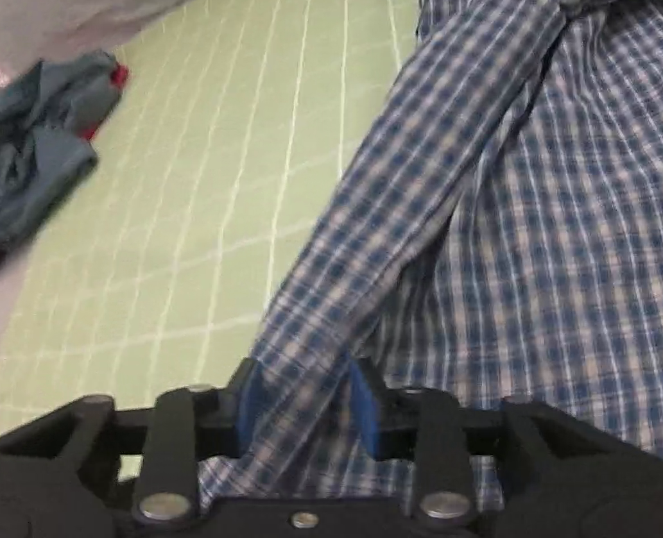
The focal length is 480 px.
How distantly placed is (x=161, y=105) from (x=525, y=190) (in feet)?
1.203

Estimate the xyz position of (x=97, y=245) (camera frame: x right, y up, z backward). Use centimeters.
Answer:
(-18.9, 1.8, -35.5)

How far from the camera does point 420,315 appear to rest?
0.192 m

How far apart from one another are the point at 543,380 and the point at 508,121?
11.7cm

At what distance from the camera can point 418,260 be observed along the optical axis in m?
0.195

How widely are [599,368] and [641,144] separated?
100mm

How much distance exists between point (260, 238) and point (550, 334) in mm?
161

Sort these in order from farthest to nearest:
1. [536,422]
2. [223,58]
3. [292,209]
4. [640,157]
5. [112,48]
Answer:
[112,48], [223,58], [292,209], [640,157], [536,422]

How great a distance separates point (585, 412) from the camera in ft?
0.464

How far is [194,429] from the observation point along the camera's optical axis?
0.078m

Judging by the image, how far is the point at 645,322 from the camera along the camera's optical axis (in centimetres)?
14.4

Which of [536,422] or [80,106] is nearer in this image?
[536,422]

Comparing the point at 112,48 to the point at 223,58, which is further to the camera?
the point at 112,48

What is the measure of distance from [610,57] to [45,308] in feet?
1.434

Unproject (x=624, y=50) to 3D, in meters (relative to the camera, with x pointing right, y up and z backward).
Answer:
(0.150, 0.108, -0.191)

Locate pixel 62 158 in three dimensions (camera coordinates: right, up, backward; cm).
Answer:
(-28.6, 11.7, -44.4)

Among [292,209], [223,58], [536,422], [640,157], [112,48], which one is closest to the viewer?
[536,422]

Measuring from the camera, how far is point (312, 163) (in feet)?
0.897

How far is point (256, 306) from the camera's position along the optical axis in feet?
0.784

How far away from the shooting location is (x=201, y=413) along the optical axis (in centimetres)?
9.0

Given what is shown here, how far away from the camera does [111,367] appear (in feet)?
0.887

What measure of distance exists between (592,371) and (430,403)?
89 mm
